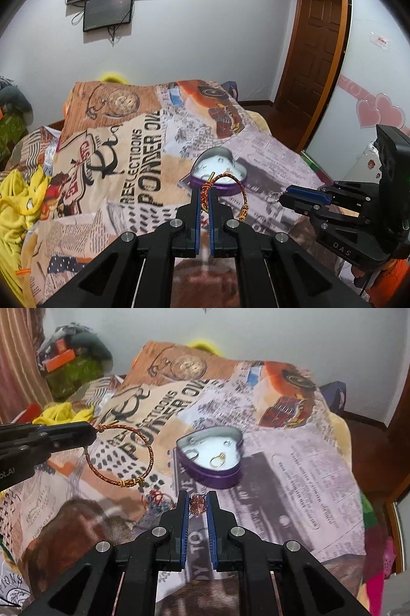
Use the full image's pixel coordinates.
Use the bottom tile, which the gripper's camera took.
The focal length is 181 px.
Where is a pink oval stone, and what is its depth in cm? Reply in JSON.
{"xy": [198, 504], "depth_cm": 12.7}
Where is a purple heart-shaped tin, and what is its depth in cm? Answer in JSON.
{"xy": [210, 477], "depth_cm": 22.1}
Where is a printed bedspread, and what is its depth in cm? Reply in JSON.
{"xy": [287, 463], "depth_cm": 24.6}
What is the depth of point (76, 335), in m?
1.092
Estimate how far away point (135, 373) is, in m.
0.621
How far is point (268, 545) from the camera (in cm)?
7.0
